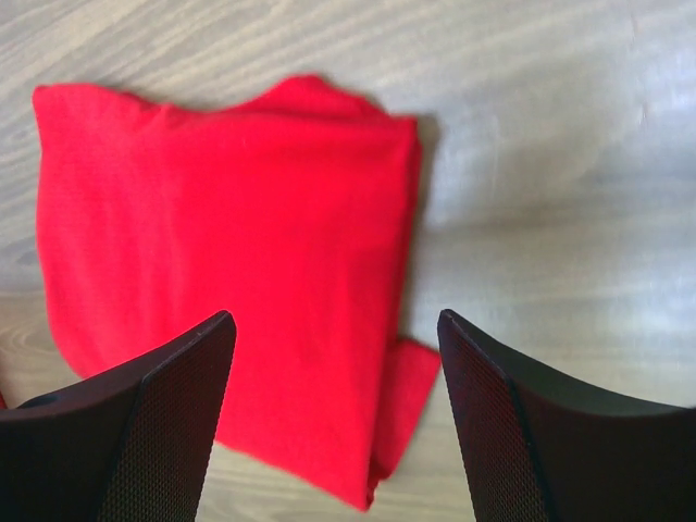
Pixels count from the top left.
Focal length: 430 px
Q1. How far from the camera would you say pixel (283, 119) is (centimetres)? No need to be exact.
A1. Its depth is about 19 centimeters.

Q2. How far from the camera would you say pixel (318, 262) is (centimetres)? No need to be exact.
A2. Its depth is about 21 centimeters.

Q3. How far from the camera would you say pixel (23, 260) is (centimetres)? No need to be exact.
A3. Its depth is about 36 centimeters.

